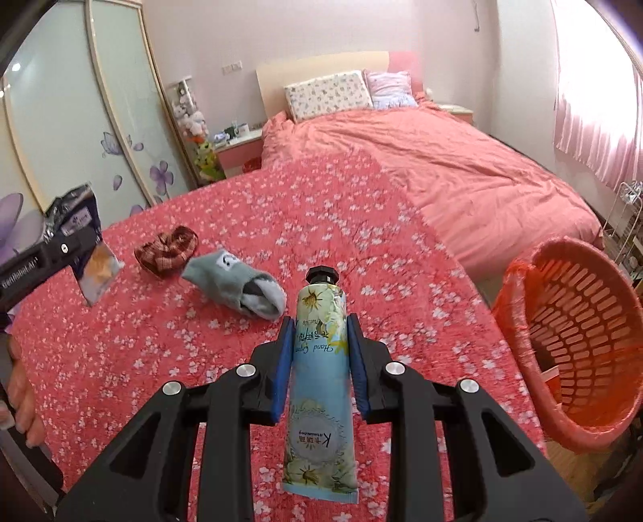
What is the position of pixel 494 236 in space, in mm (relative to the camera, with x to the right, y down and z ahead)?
(474, -69, 556)

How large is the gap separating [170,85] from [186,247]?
86.62 inches

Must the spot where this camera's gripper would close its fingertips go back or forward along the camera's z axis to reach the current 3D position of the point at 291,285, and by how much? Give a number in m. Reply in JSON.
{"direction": "forward", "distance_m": 0.102}

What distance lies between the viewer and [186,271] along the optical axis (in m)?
0.222

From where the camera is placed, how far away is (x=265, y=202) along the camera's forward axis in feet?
1.158

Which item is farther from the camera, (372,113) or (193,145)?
(193,145)

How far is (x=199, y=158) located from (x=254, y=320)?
7.072 ft

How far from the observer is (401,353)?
167mm

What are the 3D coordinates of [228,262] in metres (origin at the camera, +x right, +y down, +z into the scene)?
(-0.085, 0.000, 0.219)

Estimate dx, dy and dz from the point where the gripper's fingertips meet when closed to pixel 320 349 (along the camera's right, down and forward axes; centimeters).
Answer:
(-0.1, 0.0, -3.0)

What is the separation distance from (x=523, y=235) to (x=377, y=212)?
1.886 feet

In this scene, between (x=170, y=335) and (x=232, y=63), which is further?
(x=232, y=63)

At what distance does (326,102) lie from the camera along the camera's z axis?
1.646 metres

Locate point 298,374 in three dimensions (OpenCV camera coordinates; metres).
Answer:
(-0.010, 0.047, 0.096)

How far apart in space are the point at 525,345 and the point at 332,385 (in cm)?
18.0

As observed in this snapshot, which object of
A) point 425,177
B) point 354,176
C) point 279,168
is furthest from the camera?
point 425,177

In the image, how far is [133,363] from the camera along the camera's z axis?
185 millimetres

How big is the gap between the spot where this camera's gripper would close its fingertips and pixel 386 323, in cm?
7.8

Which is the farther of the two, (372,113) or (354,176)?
(372,113)

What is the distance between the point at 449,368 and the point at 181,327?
24.0cm

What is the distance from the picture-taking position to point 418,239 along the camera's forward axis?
0.248 metres

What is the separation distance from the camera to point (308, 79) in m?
1.642

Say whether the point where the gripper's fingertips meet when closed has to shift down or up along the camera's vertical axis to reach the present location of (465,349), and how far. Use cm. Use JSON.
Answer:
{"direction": "down", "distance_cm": 3.0}

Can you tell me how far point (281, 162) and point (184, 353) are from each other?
1137mm

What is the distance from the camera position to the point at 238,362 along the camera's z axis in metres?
0.181

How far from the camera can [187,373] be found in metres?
0.177

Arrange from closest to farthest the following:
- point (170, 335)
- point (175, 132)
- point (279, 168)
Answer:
1. point (170, 335)
2. point (279, 168)
3. point (175, 132)
